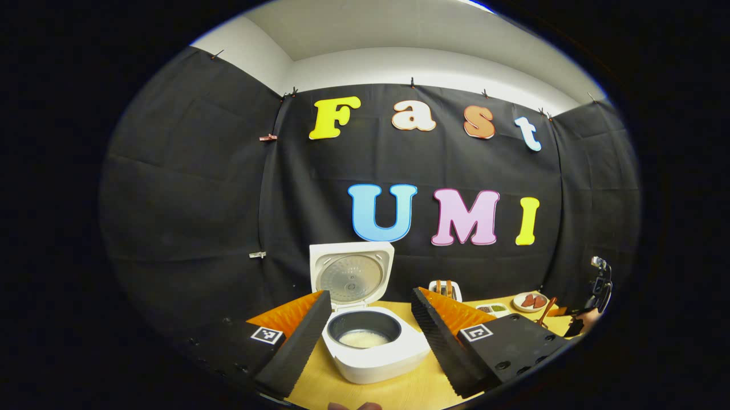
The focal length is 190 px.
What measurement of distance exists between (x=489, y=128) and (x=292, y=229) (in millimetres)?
1296

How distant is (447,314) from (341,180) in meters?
0.874

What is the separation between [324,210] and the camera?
91.9 centimetres

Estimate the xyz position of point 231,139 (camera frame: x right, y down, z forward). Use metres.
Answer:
(-0.663, -0.381, 0.665)

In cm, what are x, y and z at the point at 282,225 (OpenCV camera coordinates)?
(-46.4, 11.6, 93.8)

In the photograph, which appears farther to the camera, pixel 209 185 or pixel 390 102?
pixel 390 102

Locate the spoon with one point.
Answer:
(545,312)

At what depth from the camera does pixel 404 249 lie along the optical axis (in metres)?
0.848

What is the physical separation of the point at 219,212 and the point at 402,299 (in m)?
1.027

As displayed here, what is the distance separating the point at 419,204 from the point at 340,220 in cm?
39.6

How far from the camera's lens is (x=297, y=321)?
0.086 m

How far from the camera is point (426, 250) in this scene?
0.829 metres

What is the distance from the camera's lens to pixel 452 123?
81.7 cm

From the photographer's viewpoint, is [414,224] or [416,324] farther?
[414,224]

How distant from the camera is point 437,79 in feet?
2.777

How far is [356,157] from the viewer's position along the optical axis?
90.4 cm

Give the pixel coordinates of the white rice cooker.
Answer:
(373, 347)

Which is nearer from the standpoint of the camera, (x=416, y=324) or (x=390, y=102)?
(x=416, y=324)

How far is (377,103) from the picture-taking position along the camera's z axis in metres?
0.893
